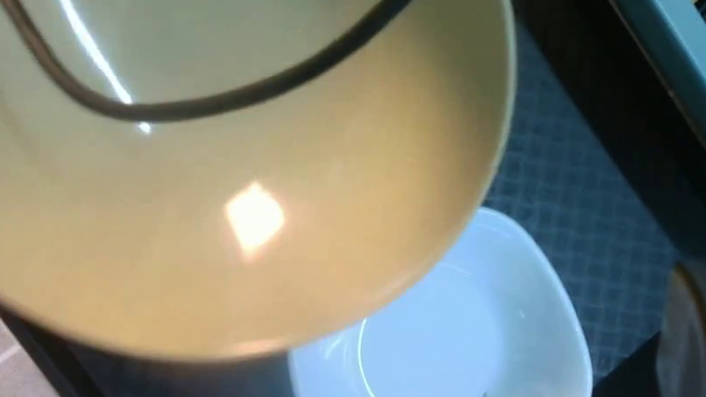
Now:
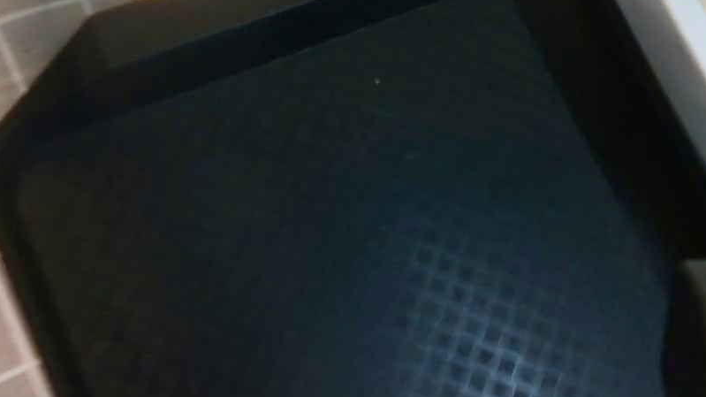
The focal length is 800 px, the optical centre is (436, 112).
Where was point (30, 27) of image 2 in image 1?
out of view
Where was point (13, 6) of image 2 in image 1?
out of view
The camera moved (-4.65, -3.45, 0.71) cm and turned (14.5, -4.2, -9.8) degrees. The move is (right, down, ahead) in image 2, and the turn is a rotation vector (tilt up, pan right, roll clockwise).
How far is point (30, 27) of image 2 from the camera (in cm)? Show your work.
Match in image 1: out of view, so can't triangulate
Depth by eye ≈ 36.1 cm
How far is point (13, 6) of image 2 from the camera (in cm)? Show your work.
Match in image 1: out of view, so can't triangulate
Depth by eye ≈ 36.1 cm
